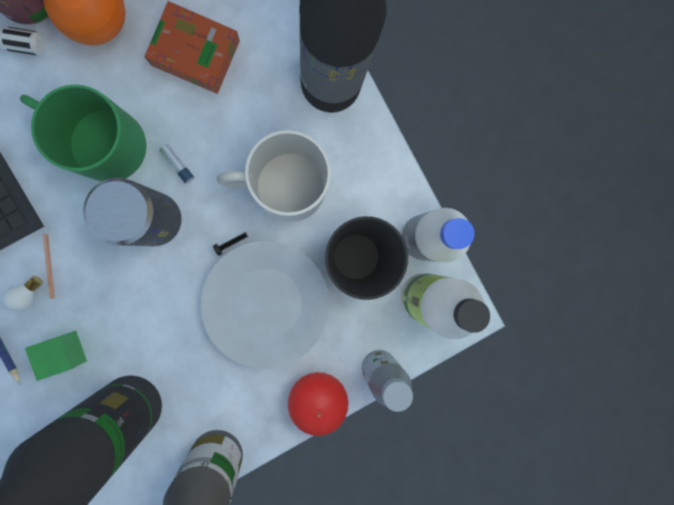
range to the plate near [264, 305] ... 59.5cm
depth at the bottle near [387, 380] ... 50.2cm
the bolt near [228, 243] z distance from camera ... 58.5cm
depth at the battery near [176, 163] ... 57.7cm
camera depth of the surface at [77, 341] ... 57.7cm
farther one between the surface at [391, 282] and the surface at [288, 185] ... The surface at [288, 185]
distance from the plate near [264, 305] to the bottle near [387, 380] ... 18.3cm
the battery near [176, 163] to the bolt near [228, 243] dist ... 11.3cm
